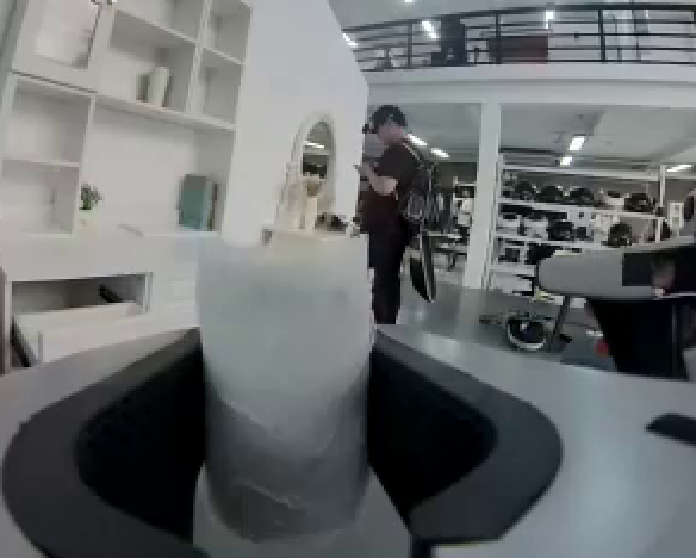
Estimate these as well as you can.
The distance from the camera to the surface at x=280, y=201 exceeds that to the surface at x=127, y=199 by 95 centimeters.
Out of the surface at x=527, y=151 and the surface at x=306, y=218, the one further from the camera is the surface at x=527, y=151.
The z-distance from the camera to the surface at x=501, y=87 is 389 centimeters.
In camera coordinates, the surface at x=63, y=96 has a depth of 86 centimeters.
The distance between the lens and the surface at x=191, y=122 is 135 centimeters.
